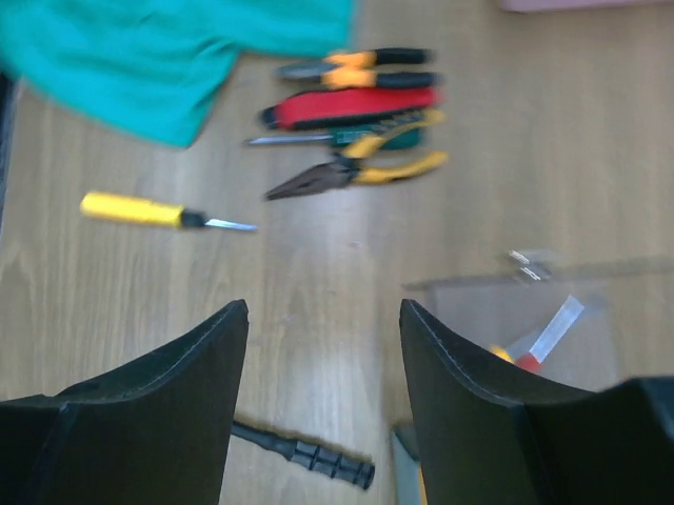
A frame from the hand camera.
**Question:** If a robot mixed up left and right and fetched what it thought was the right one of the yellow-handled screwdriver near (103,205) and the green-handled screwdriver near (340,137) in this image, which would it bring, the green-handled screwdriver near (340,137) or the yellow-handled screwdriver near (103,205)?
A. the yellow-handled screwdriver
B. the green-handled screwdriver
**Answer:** A

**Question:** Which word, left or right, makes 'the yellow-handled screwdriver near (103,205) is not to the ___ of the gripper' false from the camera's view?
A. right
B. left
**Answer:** B

